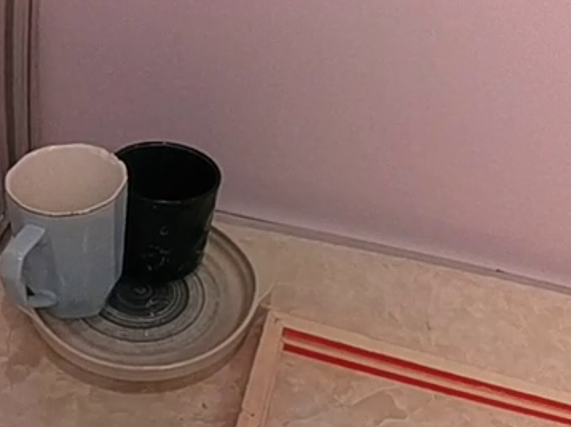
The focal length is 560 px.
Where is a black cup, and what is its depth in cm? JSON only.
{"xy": [165, 211], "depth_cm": 39.2}
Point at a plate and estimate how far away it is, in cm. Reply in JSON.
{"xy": [236, 290], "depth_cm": 46.1}
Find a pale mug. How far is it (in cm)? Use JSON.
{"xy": [69, 227], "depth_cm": 32.3}
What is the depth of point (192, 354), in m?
0.403
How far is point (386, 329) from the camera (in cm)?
49.2
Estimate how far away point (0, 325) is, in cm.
39.1
